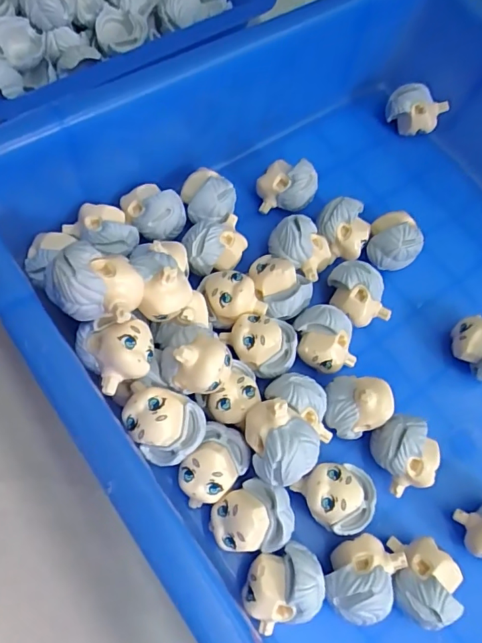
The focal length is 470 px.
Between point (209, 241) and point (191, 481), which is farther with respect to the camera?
point (209, 241)

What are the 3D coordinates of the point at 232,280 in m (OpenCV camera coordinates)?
(-0.003, -0.016, 0.187)

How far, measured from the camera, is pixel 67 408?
0.130m

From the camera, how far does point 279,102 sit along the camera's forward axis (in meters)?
0.231

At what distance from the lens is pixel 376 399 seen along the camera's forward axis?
0.175 meters

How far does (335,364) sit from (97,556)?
11.3 centimetres

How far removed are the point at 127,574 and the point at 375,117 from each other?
0.249 meters

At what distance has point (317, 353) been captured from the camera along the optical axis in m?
0.189

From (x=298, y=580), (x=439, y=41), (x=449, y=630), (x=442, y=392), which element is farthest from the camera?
(x=439, y=41)

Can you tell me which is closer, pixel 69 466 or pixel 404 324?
pixel 69 466

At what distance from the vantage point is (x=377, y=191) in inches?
9.83

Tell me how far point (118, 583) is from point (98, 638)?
0.71 inches

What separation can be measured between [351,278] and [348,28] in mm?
117

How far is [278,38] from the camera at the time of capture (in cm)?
19.6

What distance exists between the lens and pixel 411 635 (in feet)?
0.562

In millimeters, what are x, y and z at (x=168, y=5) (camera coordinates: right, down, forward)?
(-36, -157, 235)

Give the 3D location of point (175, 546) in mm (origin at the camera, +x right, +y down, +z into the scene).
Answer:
(-17, 58, 121)

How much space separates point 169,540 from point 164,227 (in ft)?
0.413

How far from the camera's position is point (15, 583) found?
16.5cm

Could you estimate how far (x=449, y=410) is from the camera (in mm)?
205

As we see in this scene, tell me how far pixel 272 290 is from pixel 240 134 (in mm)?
88

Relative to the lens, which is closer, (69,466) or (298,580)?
(298,580)

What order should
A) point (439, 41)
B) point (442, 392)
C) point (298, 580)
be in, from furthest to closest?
point (439, 41) > point (442, 392) > point (298, 580)
